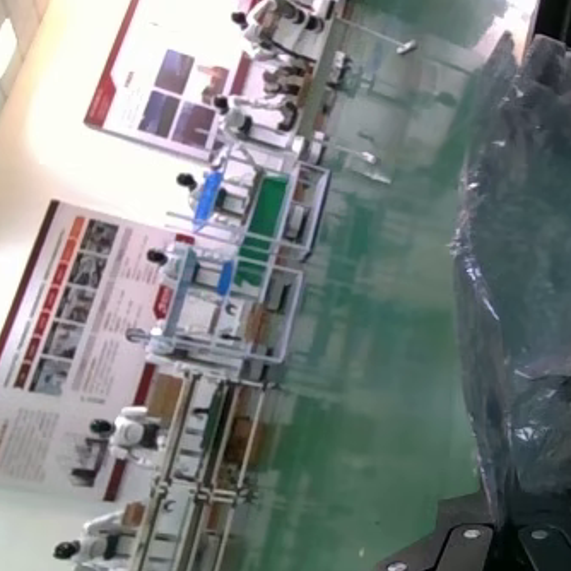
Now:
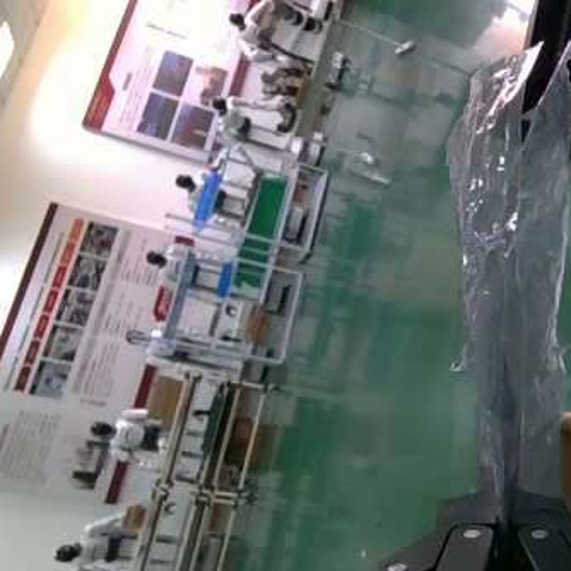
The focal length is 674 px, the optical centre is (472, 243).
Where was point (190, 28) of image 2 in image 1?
[192, 26]
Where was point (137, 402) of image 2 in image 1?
[137, 400]
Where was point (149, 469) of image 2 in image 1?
[148, 466]
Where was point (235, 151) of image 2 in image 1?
[236, 149]
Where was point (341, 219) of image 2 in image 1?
[341, 218]
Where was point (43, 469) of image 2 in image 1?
[42, 466]
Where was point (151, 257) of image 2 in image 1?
[151, 255]
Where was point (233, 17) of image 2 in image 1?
[235, 16]
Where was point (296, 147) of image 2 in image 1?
[297, 146]
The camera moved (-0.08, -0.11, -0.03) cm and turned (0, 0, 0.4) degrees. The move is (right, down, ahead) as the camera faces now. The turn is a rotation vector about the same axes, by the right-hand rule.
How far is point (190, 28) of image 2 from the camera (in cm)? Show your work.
In image 1: (192, 26)
Lens distortion: small
With the camera's turn undone = (192, 26) rotated by (0, 0, -0.4) degrees = (190, 28)
Shift in x = 190 - 190 = 0 px, too small to triangulate
Depth by eye: about 680.4 cm
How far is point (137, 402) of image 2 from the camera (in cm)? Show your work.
In image 1: (137, 400)
Lens distortion: small
With the camera's turn undone = (137, 400) rotated by (0, 0, -0.4) degrees = (138, 402)
Shift in x = 138 - 137 = 1 px, too small to triangulate
Depth by eye: about 627.5 cm
